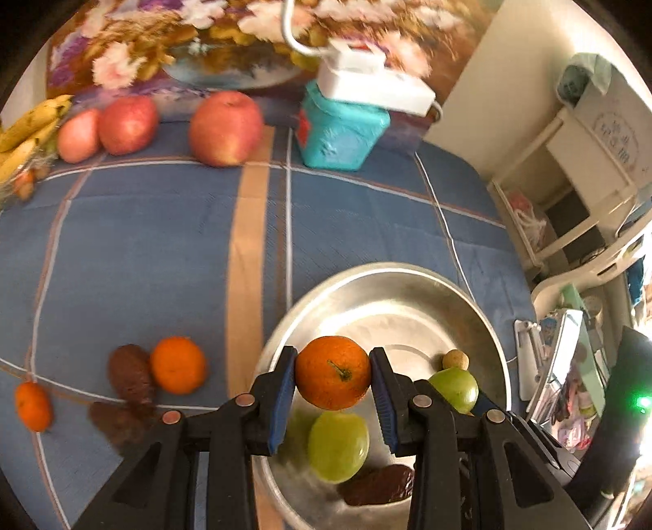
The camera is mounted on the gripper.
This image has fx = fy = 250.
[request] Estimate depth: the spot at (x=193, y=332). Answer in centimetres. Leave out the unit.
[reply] 15.0
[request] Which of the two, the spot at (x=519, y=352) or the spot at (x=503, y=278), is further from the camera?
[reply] spot at (x=503, y=278)
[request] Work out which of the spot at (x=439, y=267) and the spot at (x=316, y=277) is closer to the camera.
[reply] spot at (x=316, y=277)
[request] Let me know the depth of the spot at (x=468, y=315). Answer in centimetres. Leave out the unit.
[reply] 20.7
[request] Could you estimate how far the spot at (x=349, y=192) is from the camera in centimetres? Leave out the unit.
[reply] 24.6
